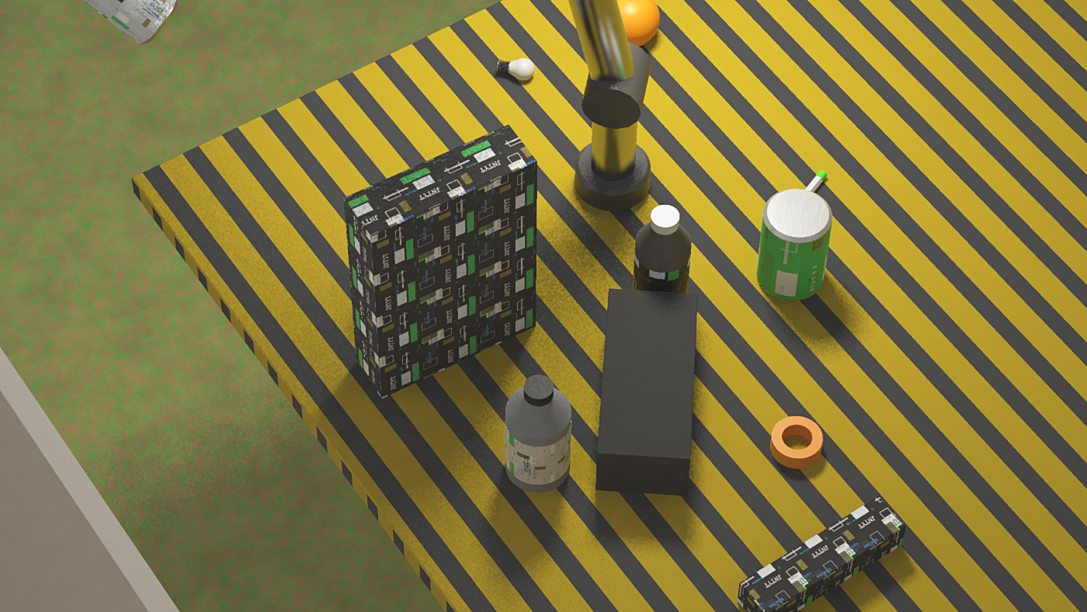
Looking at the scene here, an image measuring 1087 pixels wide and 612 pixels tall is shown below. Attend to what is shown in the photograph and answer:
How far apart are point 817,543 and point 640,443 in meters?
0.206

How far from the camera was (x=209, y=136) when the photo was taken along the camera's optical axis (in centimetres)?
422.3

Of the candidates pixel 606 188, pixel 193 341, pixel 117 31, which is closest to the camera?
pixel 606 188

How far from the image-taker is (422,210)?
2.759m

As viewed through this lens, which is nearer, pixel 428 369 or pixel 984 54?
pixel 428 369

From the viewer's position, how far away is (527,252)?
290.8 cm

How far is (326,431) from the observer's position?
2.936 meters

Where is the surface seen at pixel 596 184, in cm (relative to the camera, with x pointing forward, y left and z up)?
(309.6, -5.9, 13.5)

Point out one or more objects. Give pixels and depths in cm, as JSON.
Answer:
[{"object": "bulb", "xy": [517, 68], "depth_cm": 321.7}]

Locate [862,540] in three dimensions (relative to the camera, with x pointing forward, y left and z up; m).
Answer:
(2.817, -0.321, -0.236)

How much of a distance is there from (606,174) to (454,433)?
1.180 ft

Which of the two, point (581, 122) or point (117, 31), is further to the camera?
point (117, 31)

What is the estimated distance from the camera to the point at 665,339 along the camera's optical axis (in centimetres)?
292.6

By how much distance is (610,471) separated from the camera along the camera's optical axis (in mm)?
2864

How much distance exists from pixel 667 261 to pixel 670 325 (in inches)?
2.66

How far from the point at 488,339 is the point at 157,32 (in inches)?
19.31

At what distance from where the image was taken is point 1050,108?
3.215 metres

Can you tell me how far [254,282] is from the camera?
305.4 centimetres
